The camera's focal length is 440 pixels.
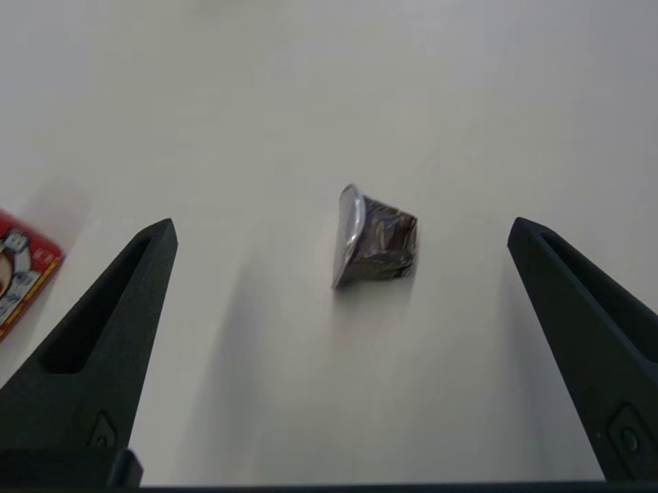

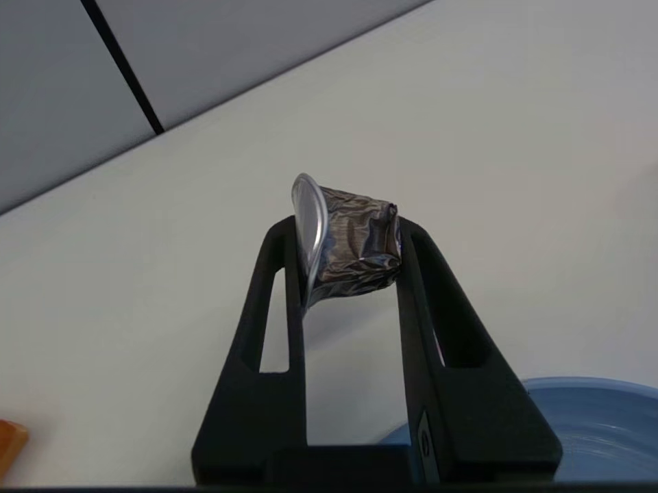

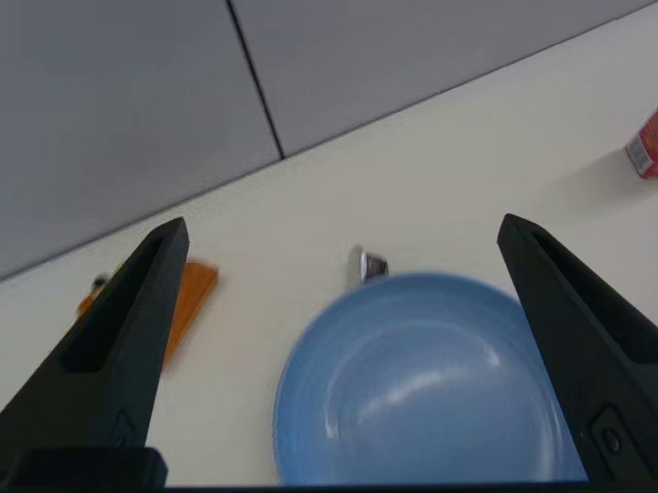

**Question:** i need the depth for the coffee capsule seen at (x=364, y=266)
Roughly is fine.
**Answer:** The camera sees the coffee capsule seen at (x=364, y=266) at a depth of 0.35 m.

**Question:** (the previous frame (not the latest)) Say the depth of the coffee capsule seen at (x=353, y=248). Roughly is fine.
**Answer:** The coffee capsule seen at (x=353, y=248) appears at a camera distance of 0.11 m.

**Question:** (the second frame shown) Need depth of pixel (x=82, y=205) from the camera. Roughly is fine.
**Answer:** In camera coordinates, pixel (x=82, y=205) has a depth of 0.18 m.

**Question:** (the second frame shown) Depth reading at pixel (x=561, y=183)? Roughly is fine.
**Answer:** Relative to the camera, pixel (x=561, y=183) sits at a depth of 0.19 m.

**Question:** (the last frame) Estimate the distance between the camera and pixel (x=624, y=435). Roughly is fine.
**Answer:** Pixel (x=624, y=435) lies at roughly 0.08 m from the camera.

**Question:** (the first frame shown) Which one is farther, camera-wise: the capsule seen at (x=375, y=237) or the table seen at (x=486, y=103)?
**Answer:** Between the capsule seen at (x=375, y=237) and the table seen at (x=486, y=103), the greater distance from the camera belongs to the table.

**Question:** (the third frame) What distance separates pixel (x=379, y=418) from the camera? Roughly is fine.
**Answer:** Judging by eye, pixel (x=379, y=418) is 0.30 m from the camera.

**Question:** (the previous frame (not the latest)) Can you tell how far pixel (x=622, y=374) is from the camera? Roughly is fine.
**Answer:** Judging by eye, pixel (x=622, y=374) is 0.17 m from the camera.

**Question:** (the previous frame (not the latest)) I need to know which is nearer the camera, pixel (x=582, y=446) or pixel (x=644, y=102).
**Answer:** Comparing pixel (x=582, y=446) with pixel (x=644, y=102), the nearer to the camera is pixel (x=582, y=446).

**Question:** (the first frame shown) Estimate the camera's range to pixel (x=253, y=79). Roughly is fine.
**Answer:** The distance between the lens and pixel (x=253, y=79) is 0.21 m.

